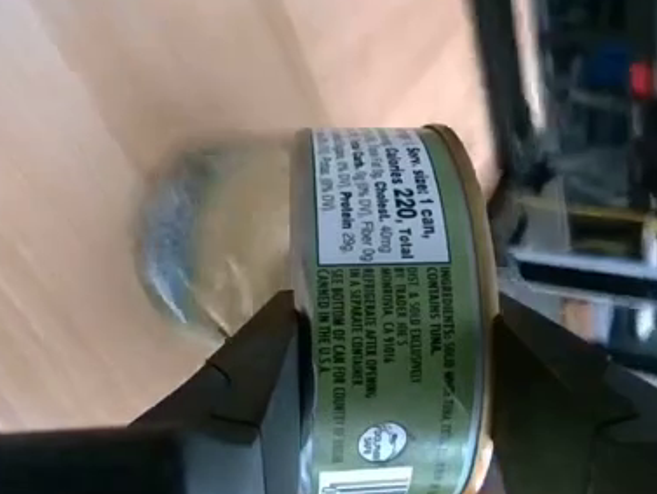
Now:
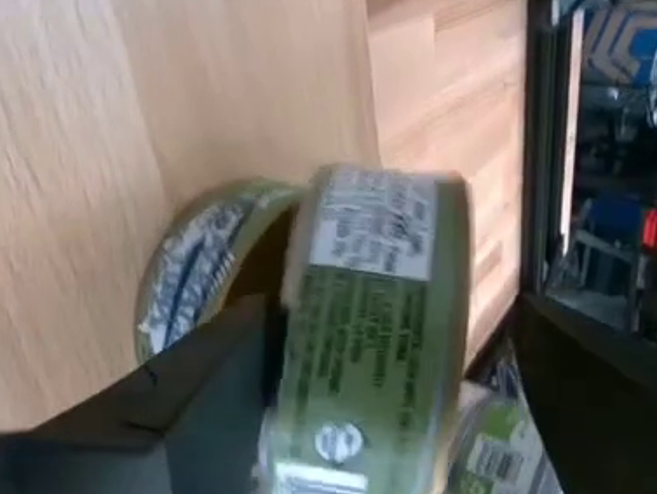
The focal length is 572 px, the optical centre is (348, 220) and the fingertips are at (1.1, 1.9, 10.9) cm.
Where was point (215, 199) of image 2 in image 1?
[172, 159]
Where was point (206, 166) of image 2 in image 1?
[159, 133]
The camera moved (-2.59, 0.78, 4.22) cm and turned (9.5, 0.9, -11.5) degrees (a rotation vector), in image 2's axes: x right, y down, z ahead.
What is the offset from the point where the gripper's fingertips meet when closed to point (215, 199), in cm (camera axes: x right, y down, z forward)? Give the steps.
In image 1: (172, 159)
Lens distortion: small
With the camera's turn undone = (172, 159) rotated by (-9.5, -0.9, 11.5) degrees = (170, 219)
Shift in x = 170 - 215 = -45 px
Pixels from centre = 170 - 348 = -178 px
Depth = (focal length * move right - pixels from centre * move ahead) / shift = (572 * (-2.59) - (-178) * 4.22) / (-45) = (-1481.48 - (-751.16)) / (-45) = -730.32 / (-45) = 16.2 cm
Right of the camera = (x - centre x) * depth / focal length = (215 - 348) * 16.2 / 572 = -3.8 cm
Down from the camera = (y - centre y) * depth / focal length = (199 - 220) * 16.2 / 572 = -0.6 cm
Offset = (right, down, depth) - fingertips = (-3.8, -0.6, 16.2) - (1.1, 1.9, 10.9) = (-4.9, -2.5, 5.3) cm
If I closed now, would that point be between the fingertips? no
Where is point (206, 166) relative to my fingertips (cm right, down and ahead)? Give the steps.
In image 1: (159, 133)
Lens distortion: small
With the camera's turn undone = (159, 133) rotated by (-9.5, -0.9, 11.5) degrees = (164, 191)
Shift in x = 164 - 206 = -42 px
Pixels from centre = 164 - 348 = -184 px
Depth = (focal length * move right - pixels from centre * move ahead) / shift = (572 * (-2.59) - (-184) * 4.22) / (-42) = (-1481.48 - (-776.48)) / (-42) = -705 / (-42) = 16.8 cm
Right of the camera = (x - centre x) * depth / focal length = (206 - 348) * 16.8 / 572 = -4.2 cm
Down from the camera = (y - centre y) * depth / focal length = (166 - 220) * 16.8 / 572 = -1.6 cm
Offset = (right, down, depth) - fingertips = (-4.2, -1.6, 16.8) - (1.1, 1.9, 10.9) = (-5.3, -3.5, 5.9) cm
If I closed now, would that point be between the fingertips? no
